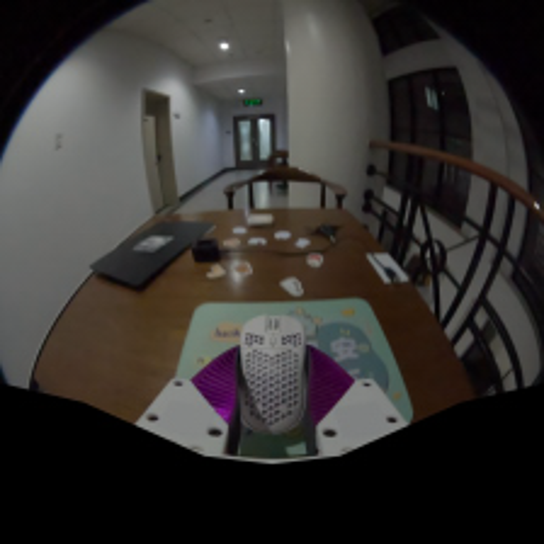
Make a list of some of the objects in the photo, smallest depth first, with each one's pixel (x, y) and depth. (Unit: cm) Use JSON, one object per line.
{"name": "green mouse pad", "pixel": [346, 329], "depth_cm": 26.8}
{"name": "small paper sticker", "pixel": [292, 285], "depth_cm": 35.6}
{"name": "small paper sticker", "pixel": [217, 270], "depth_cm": 39.5}
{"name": "small paper sticker", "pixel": [241, 268], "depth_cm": 40.2}
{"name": "black laptop", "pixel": [137, 261], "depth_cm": 41.0}
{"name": "black power adapter", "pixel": [205, 251], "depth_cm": 41.5}
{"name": "small paper sticker", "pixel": [314, 261], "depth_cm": 41.9}
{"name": "wooden chair", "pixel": [275, 173], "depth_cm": 127.5}

